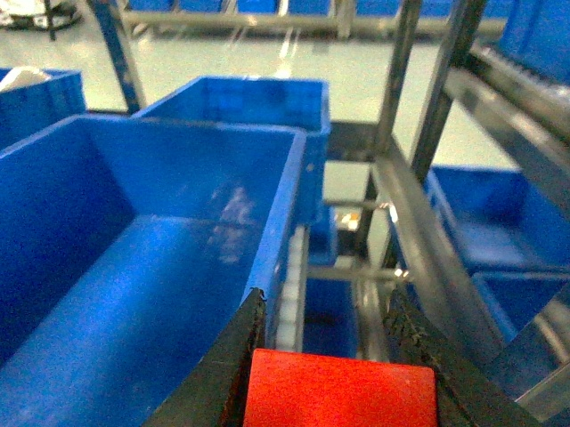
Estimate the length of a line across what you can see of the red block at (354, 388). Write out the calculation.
Actual size ≈ 3.6 cm
Endpoints: (248, 388), (435, 388)
Size in the image = 435 - 248 = 187 px
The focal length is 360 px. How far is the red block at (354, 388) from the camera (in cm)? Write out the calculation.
Distance from the camera = focal length · actual size / size in the image = 360 · 3.6 / 187 = 6.9 cm
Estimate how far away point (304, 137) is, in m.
0.474
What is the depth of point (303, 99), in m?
0.874
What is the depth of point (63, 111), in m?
0.857
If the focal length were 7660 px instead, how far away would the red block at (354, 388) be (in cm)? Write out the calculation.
Distance from the camera = focal length · actual size / size in the image = 7660 · 3.6 / 187 = 147.5 cm
